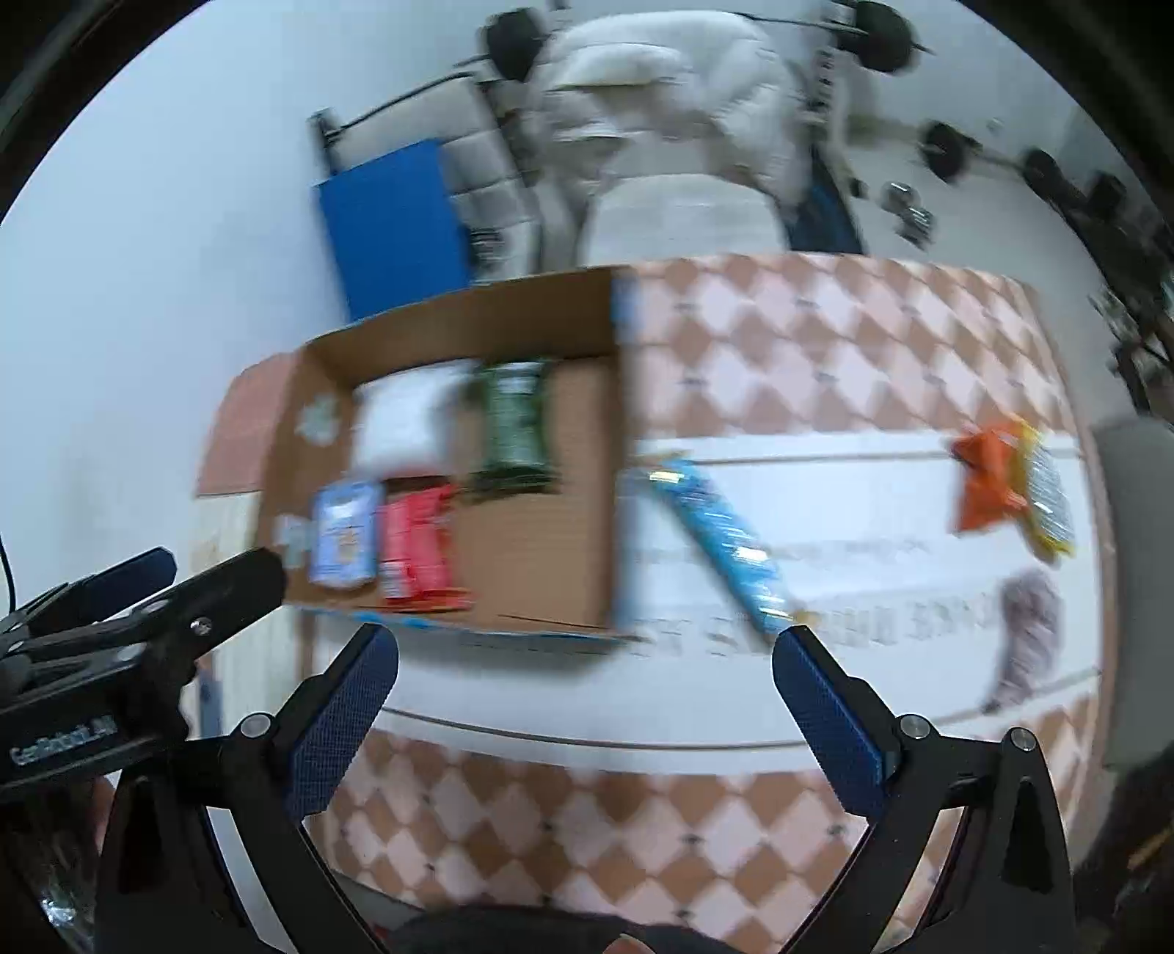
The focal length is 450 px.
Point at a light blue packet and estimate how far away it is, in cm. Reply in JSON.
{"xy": [723, 544], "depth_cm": 30.3}
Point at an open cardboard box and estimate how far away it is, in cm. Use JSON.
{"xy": [588, 478], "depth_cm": 35.8}
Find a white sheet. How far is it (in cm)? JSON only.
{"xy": [844, 478], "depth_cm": 31.4}
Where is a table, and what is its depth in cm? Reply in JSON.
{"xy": [808, 353], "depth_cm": 34.8}
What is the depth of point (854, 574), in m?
0.293
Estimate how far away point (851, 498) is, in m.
0.309
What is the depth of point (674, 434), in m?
0.358
